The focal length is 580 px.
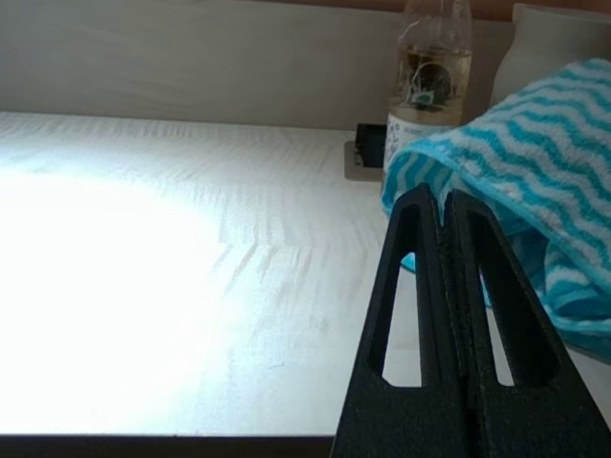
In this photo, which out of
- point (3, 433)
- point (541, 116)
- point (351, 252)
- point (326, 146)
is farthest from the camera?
point (326, 146)

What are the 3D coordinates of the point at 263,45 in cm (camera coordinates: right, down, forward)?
(-4.8, -22.1, 72.0)

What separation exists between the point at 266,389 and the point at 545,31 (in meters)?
0.339

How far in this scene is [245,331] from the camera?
0.373 meters

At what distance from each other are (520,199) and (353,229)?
170 millimetres

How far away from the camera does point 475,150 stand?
39.1 cm

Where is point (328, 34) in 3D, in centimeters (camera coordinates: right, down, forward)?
(2.9, -23.4, 70.8)

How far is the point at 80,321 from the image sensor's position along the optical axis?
0.386 meters

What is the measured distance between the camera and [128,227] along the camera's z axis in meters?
0.503

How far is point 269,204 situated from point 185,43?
0.944 ft

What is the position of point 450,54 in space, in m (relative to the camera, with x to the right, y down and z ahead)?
(0.117, -0.141, 0.457)

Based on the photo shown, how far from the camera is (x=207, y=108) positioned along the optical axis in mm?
760

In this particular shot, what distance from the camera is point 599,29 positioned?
0.408 meters

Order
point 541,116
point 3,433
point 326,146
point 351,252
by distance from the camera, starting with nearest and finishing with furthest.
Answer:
point 3,433, point 541,116, point 351,252, point 326,146

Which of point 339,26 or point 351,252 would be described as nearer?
point 351,252

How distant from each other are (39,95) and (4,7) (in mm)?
101

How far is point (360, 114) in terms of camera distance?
74.7cm

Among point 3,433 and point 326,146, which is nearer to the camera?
point 3,433

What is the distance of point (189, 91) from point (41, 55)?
171 mm

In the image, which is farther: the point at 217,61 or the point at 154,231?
the point at 217,61

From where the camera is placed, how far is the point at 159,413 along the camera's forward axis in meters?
0.312

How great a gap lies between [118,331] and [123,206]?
18.9 cm

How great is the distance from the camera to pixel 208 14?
71.0cm
